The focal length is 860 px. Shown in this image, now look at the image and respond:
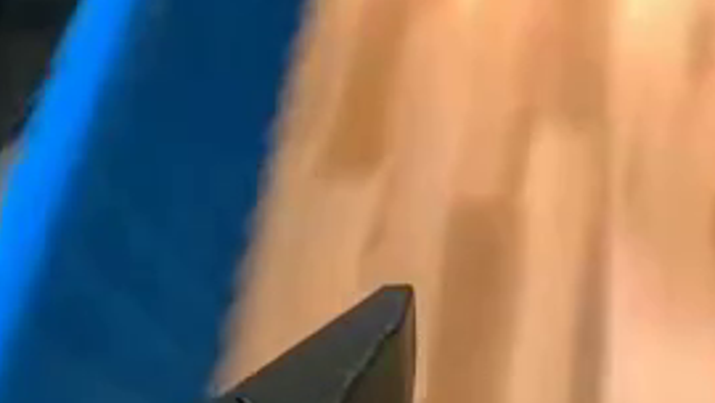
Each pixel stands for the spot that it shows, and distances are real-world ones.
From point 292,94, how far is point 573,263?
0.207 metres

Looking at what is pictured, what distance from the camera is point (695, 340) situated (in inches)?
15.18

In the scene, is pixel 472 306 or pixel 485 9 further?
pixel 485 9

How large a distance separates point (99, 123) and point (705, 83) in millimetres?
322

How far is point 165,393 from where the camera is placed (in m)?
0.386

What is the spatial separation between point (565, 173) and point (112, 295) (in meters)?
0.237

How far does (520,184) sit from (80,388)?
9.50 inches

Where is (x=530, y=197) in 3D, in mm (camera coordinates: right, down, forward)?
(93, -2, 451)

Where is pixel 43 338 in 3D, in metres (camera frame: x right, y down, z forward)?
(-0.092, 0.041, 0.279)

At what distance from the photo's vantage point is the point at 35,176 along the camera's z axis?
28.1 cm

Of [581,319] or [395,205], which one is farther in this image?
[395,205]

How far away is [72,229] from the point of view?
0.284 meters

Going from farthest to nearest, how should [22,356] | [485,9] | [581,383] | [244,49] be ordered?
[485,9] > [244,49] > [581,383] > [22,356]

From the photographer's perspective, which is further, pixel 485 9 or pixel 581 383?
pixel 485 9

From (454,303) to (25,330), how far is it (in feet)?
0.723

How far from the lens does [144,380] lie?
0.365 meters

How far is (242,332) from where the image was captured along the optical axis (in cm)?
45.9

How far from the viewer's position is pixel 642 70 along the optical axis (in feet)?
1.551

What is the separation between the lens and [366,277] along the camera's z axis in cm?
45.5

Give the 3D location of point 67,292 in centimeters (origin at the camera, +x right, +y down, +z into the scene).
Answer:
(-9.1, 2.9, 29.9)

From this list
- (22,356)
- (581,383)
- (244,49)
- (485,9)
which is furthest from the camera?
(485,9)

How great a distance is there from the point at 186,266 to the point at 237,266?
62 millimetres

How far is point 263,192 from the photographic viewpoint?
500 millimetres
